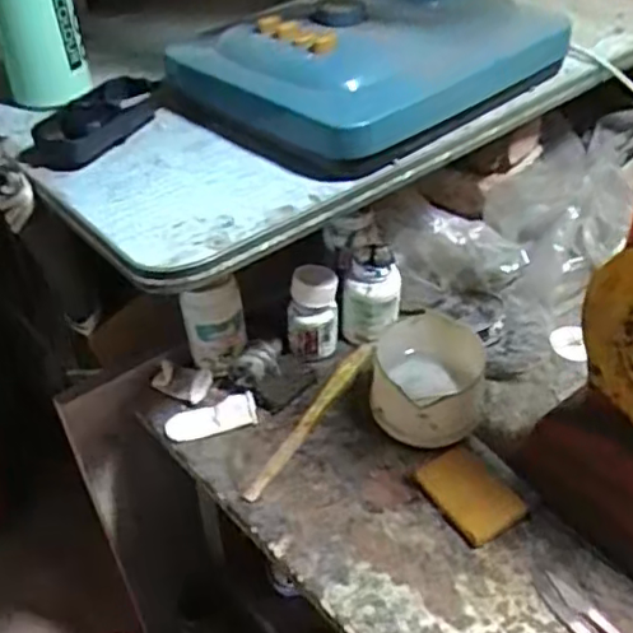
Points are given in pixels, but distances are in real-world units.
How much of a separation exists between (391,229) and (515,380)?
0.572ft

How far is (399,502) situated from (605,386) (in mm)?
170

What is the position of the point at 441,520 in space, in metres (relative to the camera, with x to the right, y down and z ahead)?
(0.089, 0.145, 0.520)

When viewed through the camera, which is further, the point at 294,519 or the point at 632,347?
the point at 294,519

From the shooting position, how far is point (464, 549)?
507 mm

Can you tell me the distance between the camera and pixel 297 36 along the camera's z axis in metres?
0.550

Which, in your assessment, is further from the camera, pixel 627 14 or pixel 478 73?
pixel 627 14

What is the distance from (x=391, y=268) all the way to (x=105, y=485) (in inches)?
13.07

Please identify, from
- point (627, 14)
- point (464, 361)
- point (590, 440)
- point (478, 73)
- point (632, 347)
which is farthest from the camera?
point (627, 14)

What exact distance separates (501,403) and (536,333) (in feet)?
0.282

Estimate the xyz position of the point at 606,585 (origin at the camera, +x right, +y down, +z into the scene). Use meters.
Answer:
(0.192, 0.178, 0.484)

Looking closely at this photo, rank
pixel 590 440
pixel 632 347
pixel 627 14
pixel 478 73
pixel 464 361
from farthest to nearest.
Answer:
1. pixel 627 14
2. pixel 464 361
3. pixel 478 73
4. pixel 590 440
5. pixel 632 347

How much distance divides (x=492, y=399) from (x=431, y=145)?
21.7 centimetres

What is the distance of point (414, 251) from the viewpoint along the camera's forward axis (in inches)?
25.45

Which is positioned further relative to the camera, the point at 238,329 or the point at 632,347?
the point at 238,329

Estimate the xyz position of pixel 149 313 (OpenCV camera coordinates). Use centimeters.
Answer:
(-13.8, -0.2, 59.9)

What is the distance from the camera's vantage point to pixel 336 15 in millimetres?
557

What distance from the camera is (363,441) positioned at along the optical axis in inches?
22.95

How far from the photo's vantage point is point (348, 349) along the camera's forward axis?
0.653m

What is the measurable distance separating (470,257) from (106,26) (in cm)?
46.4

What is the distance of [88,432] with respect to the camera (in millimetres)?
633

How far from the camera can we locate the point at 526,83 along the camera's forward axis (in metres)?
0.595

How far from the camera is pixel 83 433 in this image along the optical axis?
0.633 m
